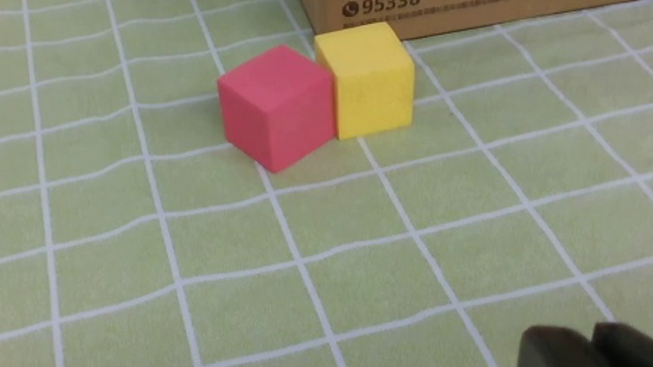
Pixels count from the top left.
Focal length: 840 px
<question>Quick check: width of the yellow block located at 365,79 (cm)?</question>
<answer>Around 3.8 cm, I'd say.</answer>
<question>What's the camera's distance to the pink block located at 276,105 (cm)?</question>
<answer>That's 37.3 cm.</answer>
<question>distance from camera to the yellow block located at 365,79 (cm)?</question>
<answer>Roughly 38.8 cm.</answer>
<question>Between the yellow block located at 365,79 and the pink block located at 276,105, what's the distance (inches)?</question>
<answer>I'd say 1.8 in.</answer>
